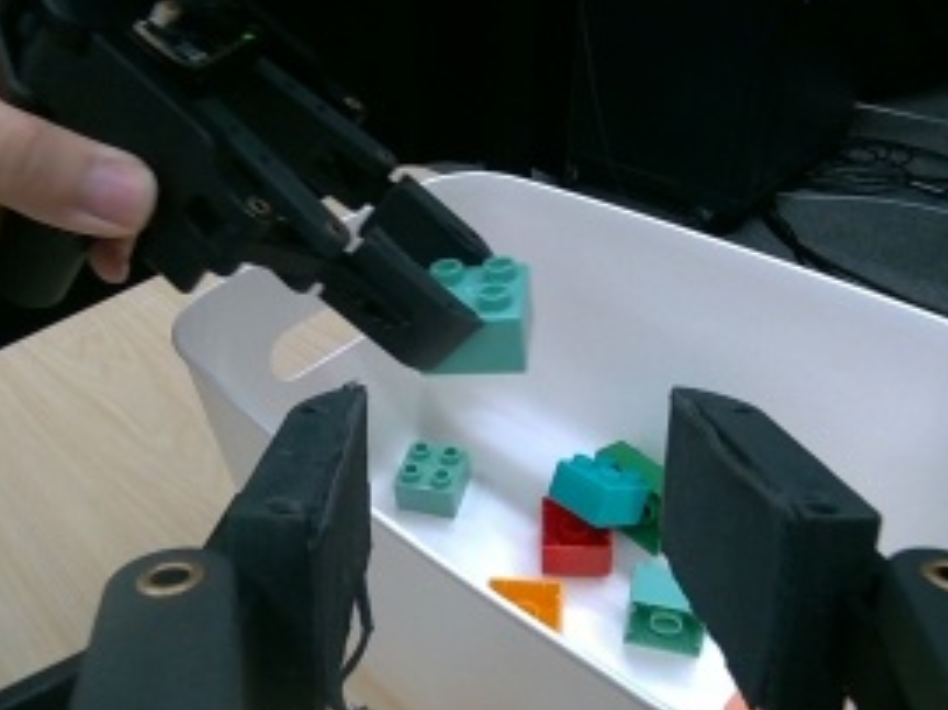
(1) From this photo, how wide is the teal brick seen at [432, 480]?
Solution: 0.033 meters
